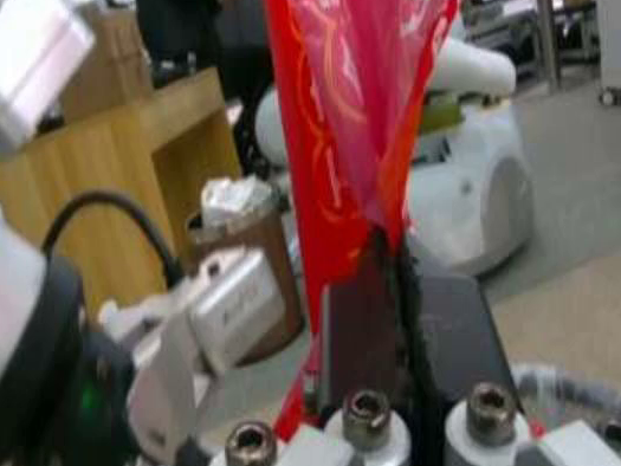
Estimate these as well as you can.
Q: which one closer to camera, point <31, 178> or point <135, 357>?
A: Point <135, 357>.
